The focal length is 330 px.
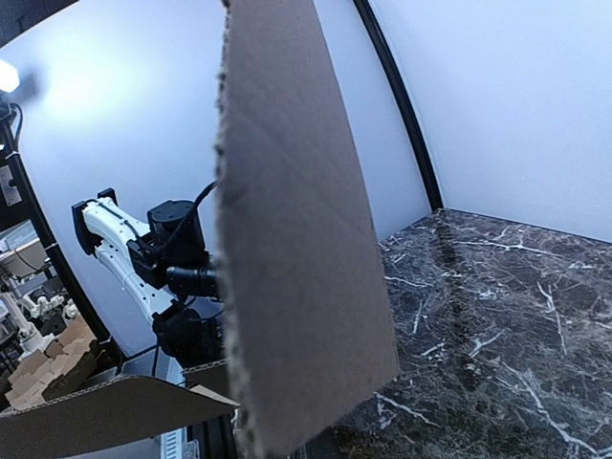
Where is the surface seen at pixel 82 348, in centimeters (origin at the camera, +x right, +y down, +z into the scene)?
(-66.1, 36.3, 81.6)

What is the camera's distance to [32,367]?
80.6 cm

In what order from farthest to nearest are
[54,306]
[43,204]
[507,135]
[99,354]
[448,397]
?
[54,306] → [99,354] → [43,204] → [507,135] → [448,397]

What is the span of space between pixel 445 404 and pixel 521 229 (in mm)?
456

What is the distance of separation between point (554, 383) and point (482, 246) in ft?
1.267

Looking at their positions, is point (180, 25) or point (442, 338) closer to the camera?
point (442, 338)

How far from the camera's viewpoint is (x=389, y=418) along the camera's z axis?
8.1cm

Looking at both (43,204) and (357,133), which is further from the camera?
(357,133)

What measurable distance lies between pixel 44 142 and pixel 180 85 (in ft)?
1.227

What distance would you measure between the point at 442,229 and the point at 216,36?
74.4 centimetres

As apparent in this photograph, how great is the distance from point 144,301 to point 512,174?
2.656 ft

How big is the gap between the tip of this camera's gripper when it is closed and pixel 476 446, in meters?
0.308

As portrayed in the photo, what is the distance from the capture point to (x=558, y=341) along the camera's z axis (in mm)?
317

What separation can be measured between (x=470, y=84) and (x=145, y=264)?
2.433ft

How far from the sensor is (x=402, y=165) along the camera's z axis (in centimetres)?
90.8

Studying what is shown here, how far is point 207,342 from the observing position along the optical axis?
65.0 cm

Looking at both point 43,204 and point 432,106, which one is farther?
point 432,106

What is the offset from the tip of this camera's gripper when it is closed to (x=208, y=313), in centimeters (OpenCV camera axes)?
(-23.3, 16.5, 73.0)

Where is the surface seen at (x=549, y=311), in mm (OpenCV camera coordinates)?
(369, 118, 372)

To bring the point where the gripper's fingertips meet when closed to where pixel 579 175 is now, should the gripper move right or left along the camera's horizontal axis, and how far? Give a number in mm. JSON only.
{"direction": "right", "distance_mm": 533}

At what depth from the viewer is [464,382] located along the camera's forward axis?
0.348 m

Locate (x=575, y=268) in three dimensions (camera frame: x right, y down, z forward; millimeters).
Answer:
(467, 63, 410)

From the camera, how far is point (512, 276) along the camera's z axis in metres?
0.483

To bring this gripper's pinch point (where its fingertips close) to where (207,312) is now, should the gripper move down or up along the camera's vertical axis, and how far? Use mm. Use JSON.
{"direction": "down", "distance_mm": 162}

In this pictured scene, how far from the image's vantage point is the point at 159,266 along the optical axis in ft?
1.333

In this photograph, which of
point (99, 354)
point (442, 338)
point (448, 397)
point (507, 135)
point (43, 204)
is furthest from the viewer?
point (99, 354)

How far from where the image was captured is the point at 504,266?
52.1 centimetres
